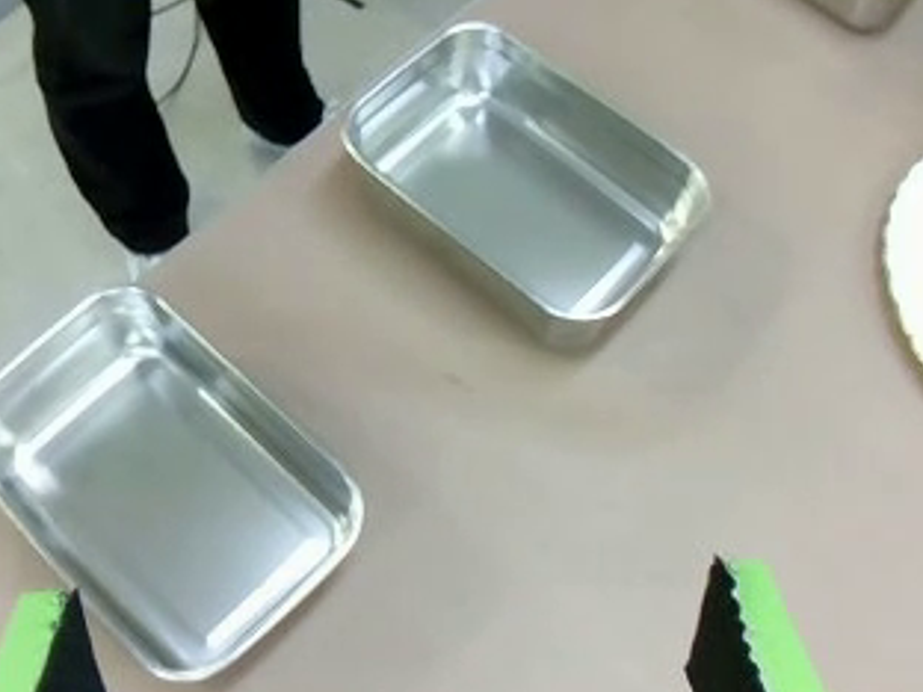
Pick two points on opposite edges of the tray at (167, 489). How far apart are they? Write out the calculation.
True span ≈ 13.0 cm
Opposite edges: (57, 573), (255, 390)
Span in the image = √((255 − 57)² + (573 − 390)²) = 270 px
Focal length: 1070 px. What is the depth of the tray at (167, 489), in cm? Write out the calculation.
Distance = focal length × true span / span in the image = 1070 × 13.0 / 270 = 51.5 cm
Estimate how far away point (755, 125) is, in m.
0.632
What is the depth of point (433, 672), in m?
0.498
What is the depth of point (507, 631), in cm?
50.5
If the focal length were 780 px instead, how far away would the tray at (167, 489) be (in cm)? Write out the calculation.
Distance = focal length × true span / span in the image = 780 × 13.0 / 270 = 37.6 cm
